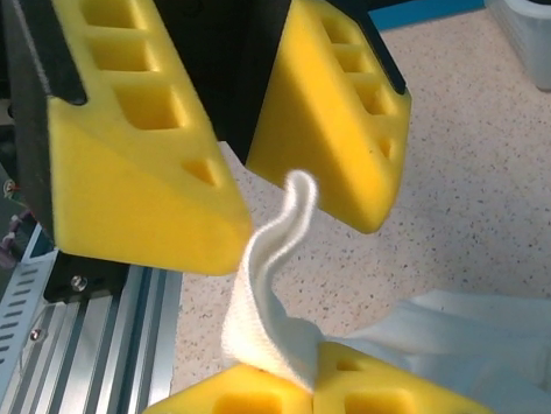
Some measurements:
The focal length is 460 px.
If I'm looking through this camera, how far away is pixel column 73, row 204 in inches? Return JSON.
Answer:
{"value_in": 3.2}
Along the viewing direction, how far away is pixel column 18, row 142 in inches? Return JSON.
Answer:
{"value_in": 3.9}
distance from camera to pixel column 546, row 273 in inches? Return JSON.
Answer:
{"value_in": 12.1}
